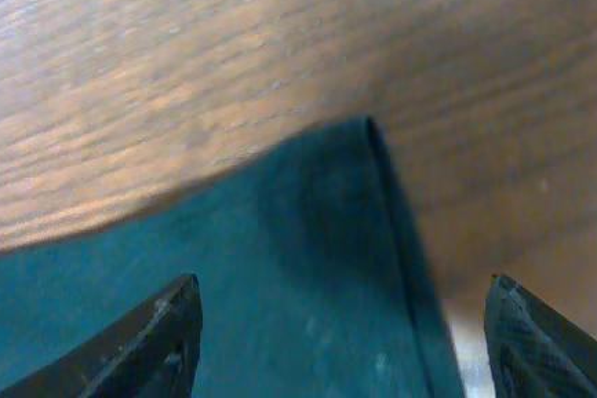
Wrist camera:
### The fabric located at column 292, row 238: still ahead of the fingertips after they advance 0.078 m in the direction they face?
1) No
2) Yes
1

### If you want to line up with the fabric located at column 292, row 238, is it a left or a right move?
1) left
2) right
1

